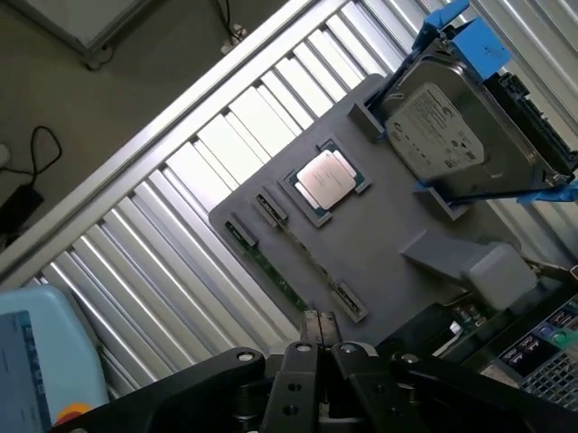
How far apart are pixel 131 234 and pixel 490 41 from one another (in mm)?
318

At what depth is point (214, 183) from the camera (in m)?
0.336

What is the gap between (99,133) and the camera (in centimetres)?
120.2

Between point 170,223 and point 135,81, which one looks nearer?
point 170,223

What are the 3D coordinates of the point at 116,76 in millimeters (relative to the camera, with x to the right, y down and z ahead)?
(-582, -489, 1190)

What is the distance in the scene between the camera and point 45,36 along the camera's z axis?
1196 mm

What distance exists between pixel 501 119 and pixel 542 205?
0.673 ft

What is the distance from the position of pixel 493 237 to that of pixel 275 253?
20.2 centimetres

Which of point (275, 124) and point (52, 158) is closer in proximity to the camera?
point (275, 124)

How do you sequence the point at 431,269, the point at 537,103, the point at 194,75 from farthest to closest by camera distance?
the point at 194,75 > the point at 537,103 > the point at 431,269

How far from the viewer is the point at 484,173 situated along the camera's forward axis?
0.223 metres

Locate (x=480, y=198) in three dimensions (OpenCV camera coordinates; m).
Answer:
(0.138, -0.016, 0.253)

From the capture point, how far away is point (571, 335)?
11.14 inches

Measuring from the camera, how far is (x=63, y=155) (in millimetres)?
1209

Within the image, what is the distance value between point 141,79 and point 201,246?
106.6cm

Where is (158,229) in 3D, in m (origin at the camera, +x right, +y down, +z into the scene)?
(-0.125, 0.009, 0.342)

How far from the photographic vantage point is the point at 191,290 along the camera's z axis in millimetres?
342

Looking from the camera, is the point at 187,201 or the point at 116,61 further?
the point at 116,61

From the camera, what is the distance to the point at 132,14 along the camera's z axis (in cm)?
110.7

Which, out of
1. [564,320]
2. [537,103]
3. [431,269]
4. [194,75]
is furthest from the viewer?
[194,75]

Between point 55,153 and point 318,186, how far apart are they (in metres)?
1.236

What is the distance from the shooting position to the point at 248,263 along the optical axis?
1.104ft

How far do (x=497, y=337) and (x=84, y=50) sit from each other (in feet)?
4.179
